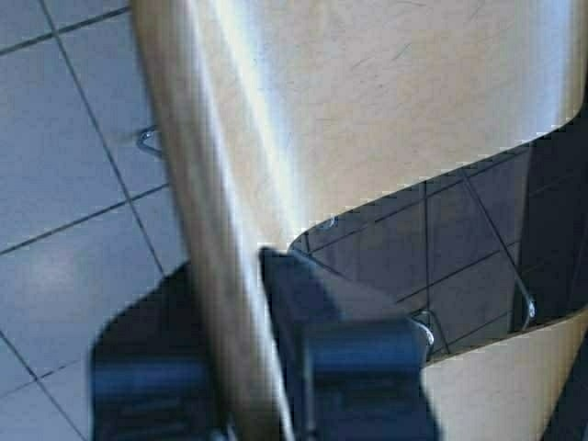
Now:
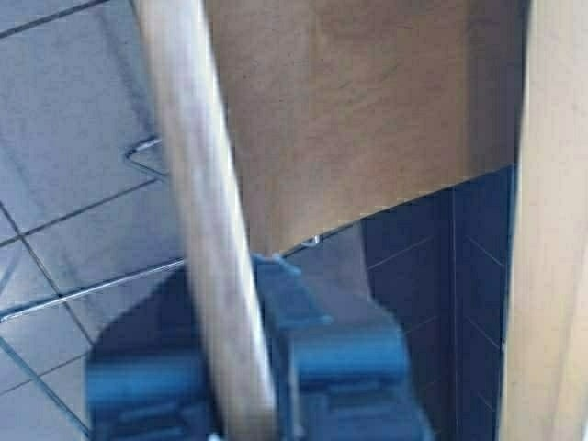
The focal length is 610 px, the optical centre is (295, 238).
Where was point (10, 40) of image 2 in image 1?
out of view
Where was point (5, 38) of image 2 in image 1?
out of view
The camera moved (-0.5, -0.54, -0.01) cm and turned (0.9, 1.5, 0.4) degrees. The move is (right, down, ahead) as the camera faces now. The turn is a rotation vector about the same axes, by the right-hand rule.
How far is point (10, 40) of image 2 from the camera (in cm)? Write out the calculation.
In image 1: out of view, so can't triangulate
Depth ~ 71.6 cm
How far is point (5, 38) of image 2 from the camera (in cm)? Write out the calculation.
In image 1: out of view, so can't triangulate
Depth ~ 71.4 cm
